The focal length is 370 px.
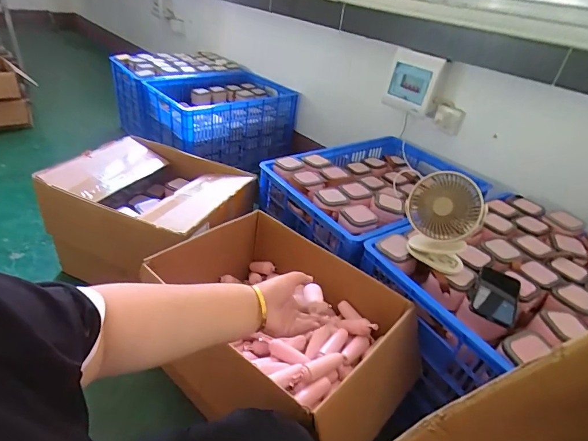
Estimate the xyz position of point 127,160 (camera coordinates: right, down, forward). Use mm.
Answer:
(-522, -187, 1132)

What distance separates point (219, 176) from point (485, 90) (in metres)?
0.86

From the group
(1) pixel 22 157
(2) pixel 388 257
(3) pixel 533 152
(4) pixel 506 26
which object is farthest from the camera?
(1) pixel 22 157

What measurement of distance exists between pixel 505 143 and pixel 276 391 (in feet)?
3.58

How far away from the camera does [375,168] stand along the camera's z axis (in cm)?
133.6

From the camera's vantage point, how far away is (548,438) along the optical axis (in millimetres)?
575

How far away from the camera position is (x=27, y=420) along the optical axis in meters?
0.23

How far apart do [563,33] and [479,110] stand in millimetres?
272

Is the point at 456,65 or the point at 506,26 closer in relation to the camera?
the point at 506,26

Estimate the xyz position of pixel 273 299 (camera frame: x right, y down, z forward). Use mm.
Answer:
(-29, 114, 527)

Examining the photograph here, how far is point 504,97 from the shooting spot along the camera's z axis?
1.12 meters

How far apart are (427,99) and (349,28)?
0.39m

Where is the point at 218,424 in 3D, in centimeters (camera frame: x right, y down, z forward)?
(-9.6, 26.1, 46.6)

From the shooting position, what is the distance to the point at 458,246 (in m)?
0.78

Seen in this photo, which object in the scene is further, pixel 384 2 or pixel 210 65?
pixel 210 65

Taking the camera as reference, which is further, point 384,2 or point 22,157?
point 22,157

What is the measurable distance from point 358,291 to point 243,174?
497mm

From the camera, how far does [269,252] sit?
1019 millimetres

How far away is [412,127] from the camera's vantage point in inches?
54.01

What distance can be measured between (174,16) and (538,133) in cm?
170.9

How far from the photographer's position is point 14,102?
1.64 m

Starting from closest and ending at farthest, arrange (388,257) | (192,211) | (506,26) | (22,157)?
(388,257) → (192,211) → (506,26) → (22,157)

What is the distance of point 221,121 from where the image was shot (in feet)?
4.97
